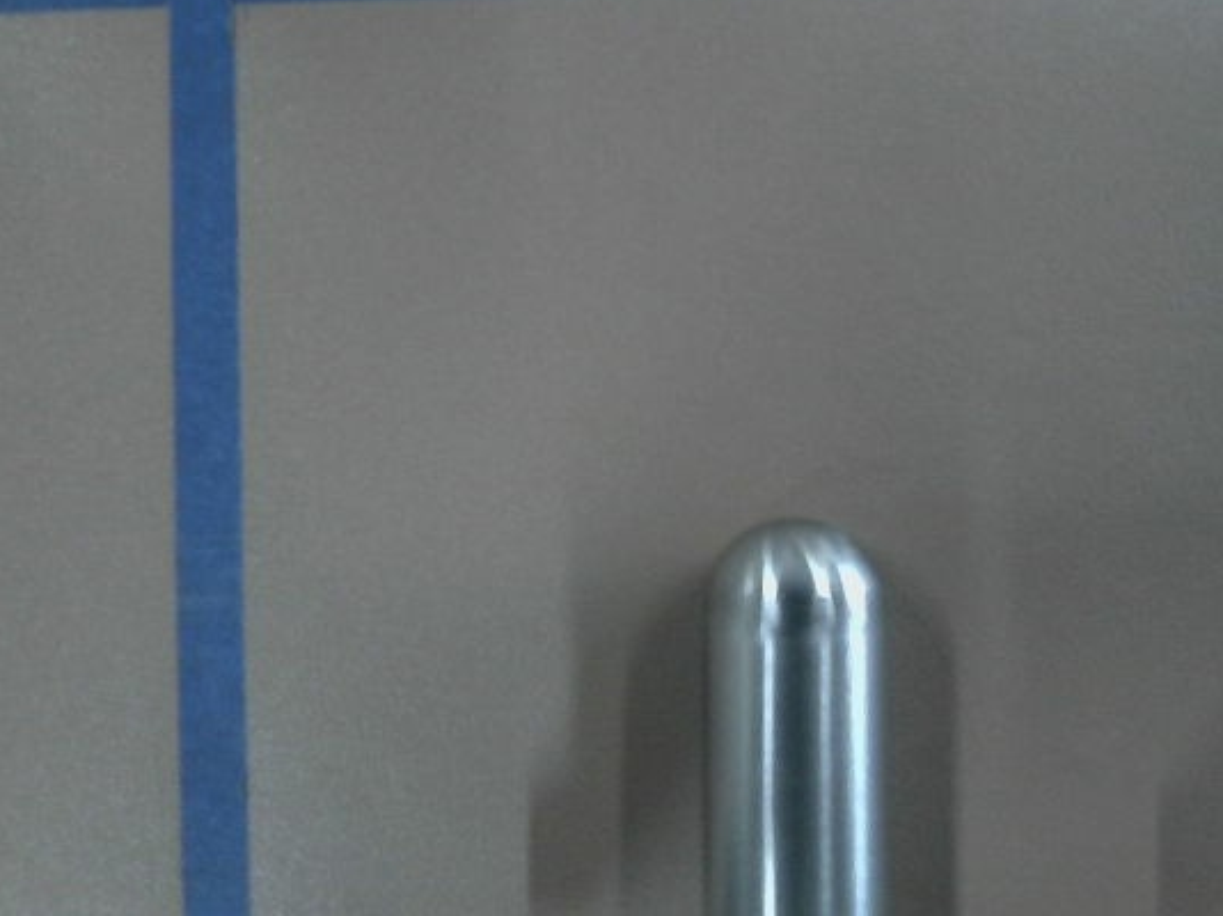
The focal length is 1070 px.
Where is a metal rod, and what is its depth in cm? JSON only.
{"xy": [795, 594], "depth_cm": 14.0}
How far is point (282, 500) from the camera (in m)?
0.15
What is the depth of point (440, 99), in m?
0.16
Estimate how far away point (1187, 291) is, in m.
0.15
